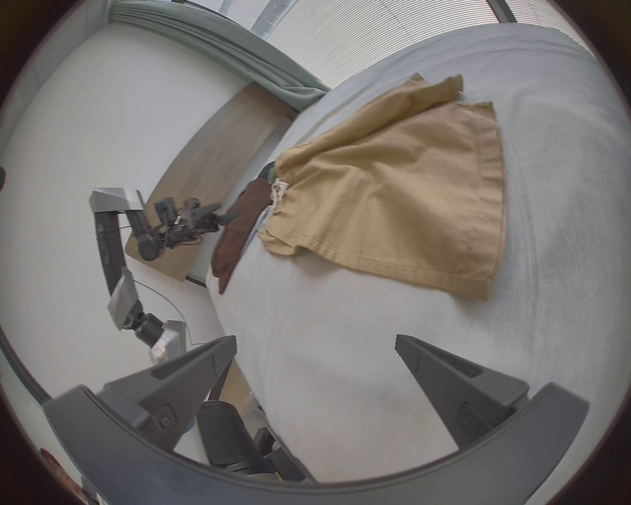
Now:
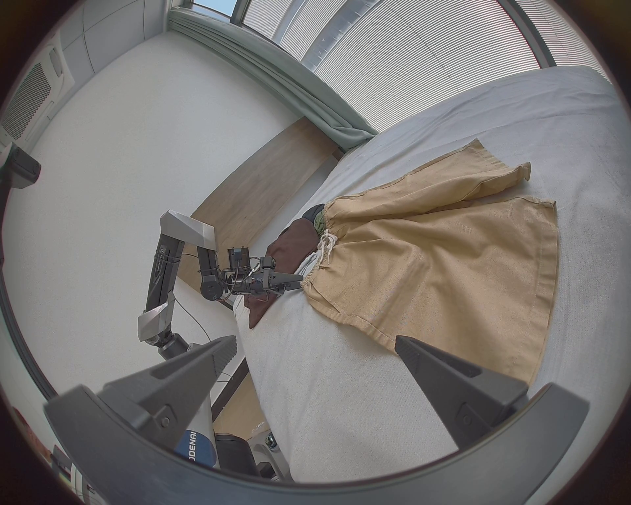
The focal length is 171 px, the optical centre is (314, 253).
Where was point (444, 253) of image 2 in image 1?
[383, 165]
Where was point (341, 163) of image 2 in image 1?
[295, 123]
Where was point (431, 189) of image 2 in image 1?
[364, 112]
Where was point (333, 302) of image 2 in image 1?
[286, 240]
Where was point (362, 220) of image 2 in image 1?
[306, 159]
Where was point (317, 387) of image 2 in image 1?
[278, 322]
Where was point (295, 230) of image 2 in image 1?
[251, 190]
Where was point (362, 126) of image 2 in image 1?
[315, 84]
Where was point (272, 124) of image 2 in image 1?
[221, 94]
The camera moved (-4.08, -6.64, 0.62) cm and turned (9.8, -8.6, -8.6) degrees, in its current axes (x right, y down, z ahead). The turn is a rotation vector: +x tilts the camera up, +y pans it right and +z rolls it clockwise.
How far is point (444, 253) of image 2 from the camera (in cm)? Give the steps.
Same point in image 1: (383, 165)
Lens distortion: too large to triangulate
Depth by eye ≈ 20.0 cm
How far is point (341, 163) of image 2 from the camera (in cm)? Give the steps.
Same point in image 1: (295, 123)
Lens distortion: too large to triangulate
Depth by eye ≈ 110.7 cm
